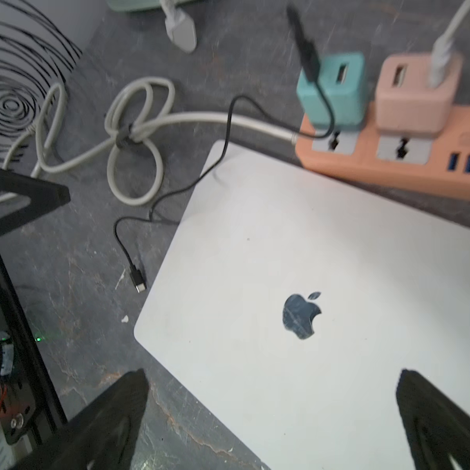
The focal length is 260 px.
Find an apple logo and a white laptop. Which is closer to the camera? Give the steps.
Apple logo: pixel (300, 310), depth ≈ 21.1 cm
White laptop: pixel (418, 294), depth ≈ 18.2 cm
Comparison: 18.2 < 21.1
Closer: white laptop
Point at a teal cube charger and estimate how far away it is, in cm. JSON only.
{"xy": [342, 80], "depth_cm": 16.2}
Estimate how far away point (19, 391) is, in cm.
33.3
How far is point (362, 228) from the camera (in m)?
0.203
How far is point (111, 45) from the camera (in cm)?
39.6
